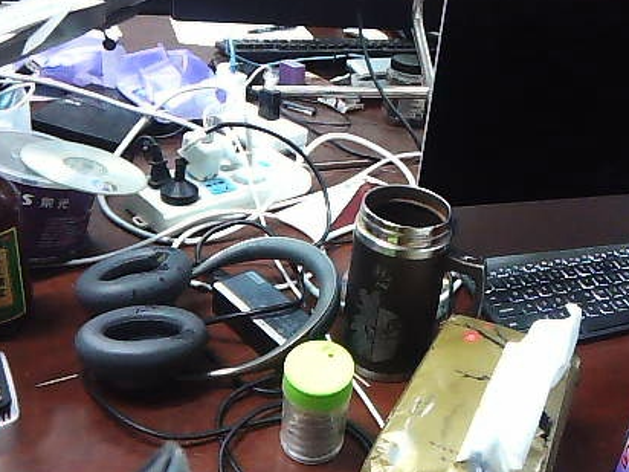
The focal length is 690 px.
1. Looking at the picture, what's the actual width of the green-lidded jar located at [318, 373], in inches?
Around 1.8 in, I'd say.
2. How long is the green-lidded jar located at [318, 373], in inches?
around 3.6 in
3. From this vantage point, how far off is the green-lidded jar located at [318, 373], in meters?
About 0.495 m from the camera.
